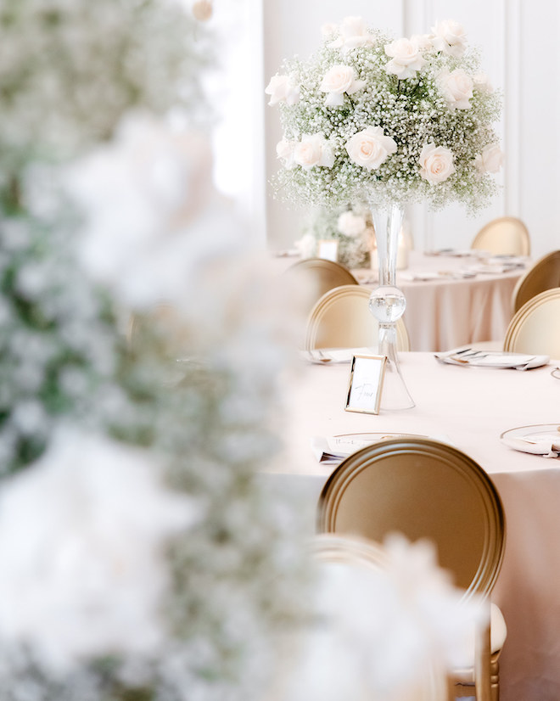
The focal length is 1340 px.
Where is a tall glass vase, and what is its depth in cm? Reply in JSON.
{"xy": [389, 304], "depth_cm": 331.9}
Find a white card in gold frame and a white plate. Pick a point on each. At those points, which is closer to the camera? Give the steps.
White card in gold frame: at (366, 384), depth ≈ 325.9 cm
White plate: at (493, 359), depth ≈ 381.0 cm
Compare the depths: 325.9 < 381.0
Closer: white card in gold frame
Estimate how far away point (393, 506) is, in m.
2.684
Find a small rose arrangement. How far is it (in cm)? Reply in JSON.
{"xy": [387, 119], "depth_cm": 307.8}
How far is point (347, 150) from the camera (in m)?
3.090
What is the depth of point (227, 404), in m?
1.594
